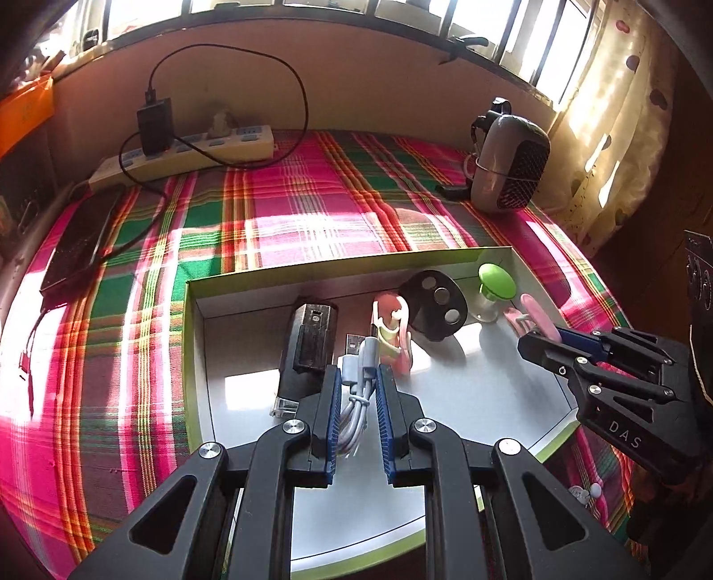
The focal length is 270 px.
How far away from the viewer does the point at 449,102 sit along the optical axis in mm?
399

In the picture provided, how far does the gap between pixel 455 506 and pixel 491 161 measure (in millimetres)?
321

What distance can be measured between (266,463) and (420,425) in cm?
4.6

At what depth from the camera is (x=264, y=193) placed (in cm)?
24.5

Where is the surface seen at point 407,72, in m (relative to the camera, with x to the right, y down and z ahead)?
(0.086, -0.389, 0.336)

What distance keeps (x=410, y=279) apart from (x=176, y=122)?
41.7 centimetres

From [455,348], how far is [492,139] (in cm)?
23.7

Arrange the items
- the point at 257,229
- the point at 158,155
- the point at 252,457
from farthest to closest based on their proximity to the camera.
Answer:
the point at 158,155 → the point at 257,229 → the point at 252,457

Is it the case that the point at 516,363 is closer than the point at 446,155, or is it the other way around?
the point at 516,363

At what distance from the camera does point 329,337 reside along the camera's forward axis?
14.0 centimetres

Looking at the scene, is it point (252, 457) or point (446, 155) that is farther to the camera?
point (446, 155)

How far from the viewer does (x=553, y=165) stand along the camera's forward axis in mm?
531

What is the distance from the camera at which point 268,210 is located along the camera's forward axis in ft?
0.748

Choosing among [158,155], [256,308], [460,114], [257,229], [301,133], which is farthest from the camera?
[460,114]

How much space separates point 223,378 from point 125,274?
5.06 inches

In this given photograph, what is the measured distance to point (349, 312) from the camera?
175 millimetres

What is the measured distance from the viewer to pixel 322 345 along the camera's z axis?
135mm

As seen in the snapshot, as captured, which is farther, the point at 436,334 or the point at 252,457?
the point at 436,334

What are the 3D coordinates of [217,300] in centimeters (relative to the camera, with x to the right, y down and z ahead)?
(-8.0, -0.1, 14.4)

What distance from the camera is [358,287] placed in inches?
7.02

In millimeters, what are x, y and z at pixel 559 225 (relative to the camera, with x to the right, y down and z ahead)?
(597, -227, 623)

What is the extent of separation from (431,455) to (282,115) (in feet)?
1.522

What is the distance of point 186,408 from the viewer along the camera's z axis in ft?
0.296
